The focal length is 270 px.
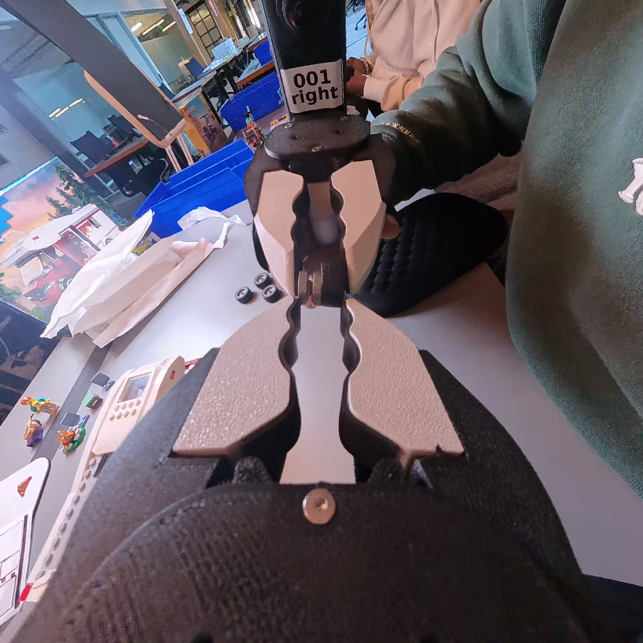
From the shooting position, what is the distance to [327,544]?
45mm

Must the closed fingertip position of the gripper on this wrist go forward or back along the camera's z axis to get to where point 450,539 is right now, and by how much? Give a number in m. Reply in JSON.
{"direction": "back", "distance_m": 0.098}

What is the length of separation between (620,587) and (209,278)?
0.520 m

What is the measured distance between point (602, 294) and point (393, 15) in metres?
1.048

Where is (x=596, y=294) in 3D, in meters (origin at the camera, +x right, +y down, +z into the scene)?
(0.150, -0.014, 0.147)

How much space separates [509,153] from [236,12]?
7.008 metres

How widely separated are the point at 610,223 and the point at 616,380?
8.1 cm

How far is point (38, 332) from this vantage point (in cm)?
166.7

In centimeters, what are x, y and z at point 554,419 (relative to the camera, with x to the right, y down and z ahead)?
(15.3, 6.4, 17.6)

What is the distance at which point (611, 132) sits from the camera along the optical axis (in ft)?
0.445

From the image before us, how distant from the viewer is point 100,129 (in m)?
3.963

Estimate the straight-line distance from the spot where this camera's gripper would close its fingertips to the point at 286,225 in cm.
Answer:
4.7

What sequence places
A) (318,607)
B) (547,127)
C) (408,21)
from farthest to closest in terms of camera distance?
(408,21)
(547,127)
(318,607)

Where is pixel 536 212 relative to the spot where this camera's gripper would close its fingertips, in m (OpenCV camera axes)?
(0.145, -0.065, 0.038)

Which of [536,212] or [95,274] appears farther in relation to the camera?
[95,274]

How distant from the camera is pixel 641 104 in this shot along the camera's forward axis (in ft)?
0.399

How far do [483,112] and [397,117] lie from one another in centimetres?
8.9

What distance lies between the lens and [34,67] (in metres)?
3.755

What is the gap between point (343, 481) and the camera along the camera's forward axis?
203mm

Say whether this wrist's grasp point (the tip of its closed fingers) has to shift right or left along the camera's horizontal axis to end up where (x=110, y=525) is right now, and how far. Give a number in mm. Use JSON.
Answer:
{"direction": "left", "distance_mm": 39}

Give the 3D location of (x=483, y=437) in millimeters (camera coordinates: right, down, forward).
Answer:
(40, 29, 66)

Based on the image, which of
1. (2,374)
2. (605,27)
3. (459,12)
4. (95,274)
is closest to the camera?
(605,27)

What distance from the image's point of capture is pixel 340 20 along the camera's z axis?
0.146 meters

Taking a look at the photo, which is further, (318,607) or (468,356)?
(468,356)

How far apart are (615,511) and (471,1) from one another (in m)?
0.996

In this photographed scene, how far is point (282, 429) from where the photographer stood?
0.070 metres

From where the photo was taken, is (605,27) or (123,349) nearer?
(605,27)
